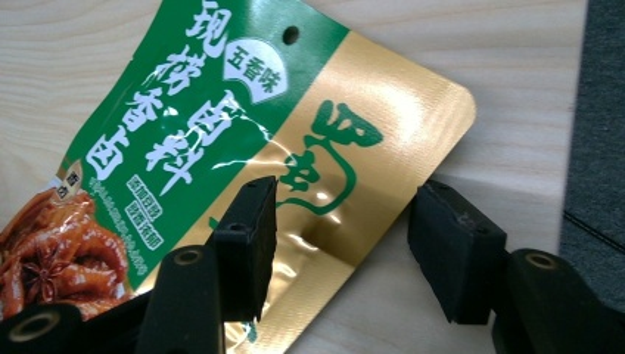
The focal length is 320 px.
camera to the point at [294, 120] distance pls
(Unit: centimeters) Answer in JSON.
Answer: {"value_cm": 12.7}
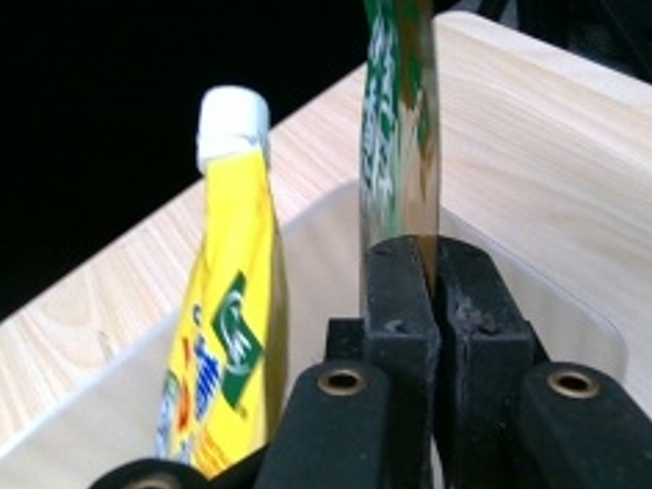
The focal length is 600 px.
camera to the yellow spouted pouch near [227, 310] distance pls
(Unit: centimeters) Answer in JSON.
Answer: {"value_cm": 15.3}
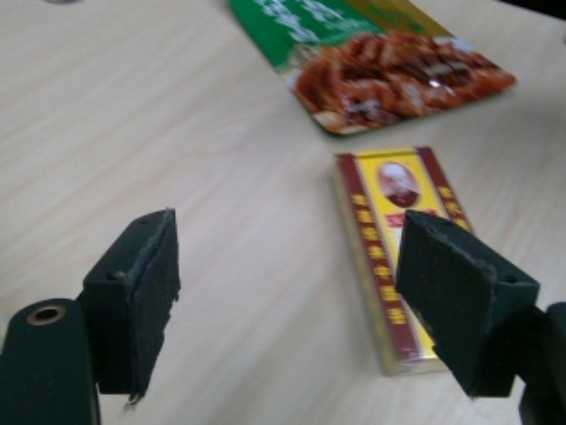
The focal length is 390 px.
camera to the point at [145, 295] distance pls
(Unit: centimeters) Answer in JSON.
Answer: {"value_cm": 7.2}
